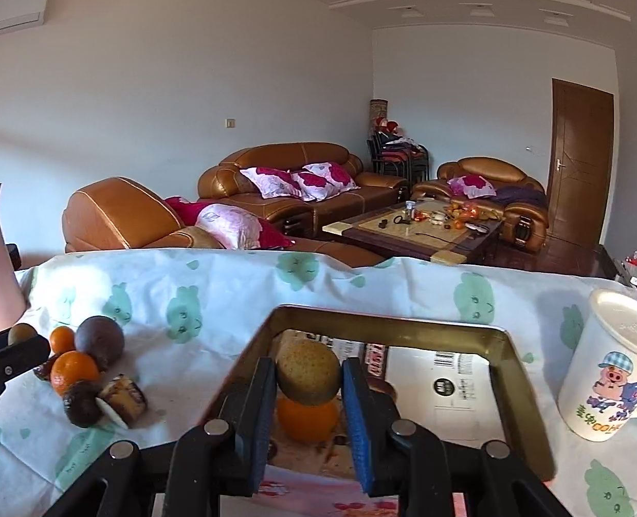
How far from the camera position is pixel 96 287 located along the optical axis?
31.1 cm

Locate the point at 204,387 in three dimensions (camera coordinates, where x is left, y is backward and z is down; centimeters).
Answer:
(9.2, -22.9, 10.4)

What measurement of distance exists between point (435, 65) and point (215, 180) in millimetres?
3437

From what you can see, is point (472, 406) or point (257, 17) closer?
point (472, 406)

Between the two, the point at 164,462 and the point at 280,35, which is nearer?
the point at 164,462

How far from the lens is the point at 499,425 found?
7.16 inches

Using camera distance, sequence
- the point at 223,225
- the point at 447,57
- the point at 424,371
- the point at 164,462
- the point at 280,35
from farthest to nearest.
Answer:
1. the point at 447,57
2. the point at 280,35
3. the point at 223,225
4. the point at 424,371
5. the point at 164,462

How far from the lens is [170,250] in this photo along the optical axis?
341 mm

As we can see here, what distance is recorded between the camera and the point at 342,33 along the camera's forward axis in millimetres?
3502

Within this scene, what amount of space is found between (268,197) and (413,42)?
3.493 metres

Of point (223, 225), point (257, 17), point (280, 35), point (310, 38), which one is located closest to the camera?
point (223, 225)

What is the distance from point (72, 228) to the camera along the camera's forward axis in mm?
1365

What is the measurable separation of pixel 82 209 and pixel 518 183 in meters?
4.036

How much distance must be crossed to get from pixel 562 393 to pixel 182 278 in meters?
0.381

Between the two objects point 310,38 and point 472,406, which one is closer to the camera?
point 472,406

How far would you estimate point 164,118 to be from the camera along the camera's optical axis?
2.179m

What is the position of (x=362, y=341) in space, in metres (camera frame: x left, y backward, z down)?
(-0.039, -0.264, 0.071)

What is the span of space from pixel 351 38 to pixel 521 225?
330.0 cm

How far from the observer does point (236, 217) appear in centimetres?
139.3

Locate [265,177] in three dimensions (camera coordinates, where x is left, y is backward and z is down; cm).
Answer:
(41.4, -242.9, -64.7)

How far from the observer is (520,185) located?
10.165ft

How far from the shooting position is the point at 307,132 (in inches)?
136.44

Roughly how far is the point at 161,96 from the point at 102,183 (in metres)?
1.372
